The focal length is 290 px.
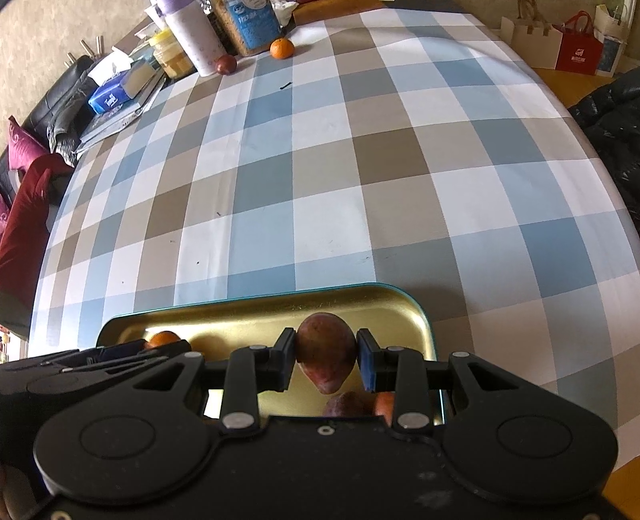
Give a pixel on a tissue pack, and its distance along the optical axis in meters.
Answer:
(107, 100), 0.467 meters

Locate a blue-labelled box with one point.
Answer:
(251, 24)

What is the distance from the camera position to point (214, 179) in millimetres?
311

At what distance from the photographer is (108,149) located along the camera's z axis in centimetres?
44.5

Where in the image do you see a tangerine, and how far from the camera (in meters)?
[282,48], 0.368 meters

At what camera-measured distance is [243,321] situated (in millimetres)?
232

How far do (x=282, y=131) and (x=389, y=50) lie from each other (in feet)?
0.685

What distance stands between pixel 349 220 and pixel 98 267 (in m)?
0.337

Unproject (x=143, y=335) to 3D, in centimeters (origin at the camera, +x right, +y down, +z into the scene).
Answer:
(-18.4, 7.3, 25.1)

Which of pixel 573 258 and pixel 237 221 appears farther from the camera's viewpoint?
pixel 237 221

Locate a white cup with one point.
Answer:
(196,36)

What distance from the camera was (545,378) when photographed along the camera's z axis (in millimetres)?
162

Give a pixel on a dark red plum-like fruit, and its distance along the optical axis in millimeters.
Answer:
[326, 352], 125 millimeters

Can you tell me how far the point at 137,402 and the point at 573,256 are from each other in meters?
0.286

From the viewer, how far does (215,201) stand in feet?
0.974

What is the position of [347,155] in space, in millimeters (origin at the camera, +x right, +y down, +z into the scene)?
(19, -104, 277)

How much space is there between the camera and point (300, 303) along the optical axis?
215mm

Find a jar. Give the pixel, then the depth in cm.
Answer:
[170, 55], 41.5 cm

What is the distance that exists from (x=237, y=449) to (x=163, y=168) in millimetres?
403

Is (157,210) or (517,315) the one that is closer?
(517,315)

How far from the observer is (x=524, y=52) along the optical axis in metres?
1.142

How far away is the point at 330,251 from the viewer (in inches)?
9.52
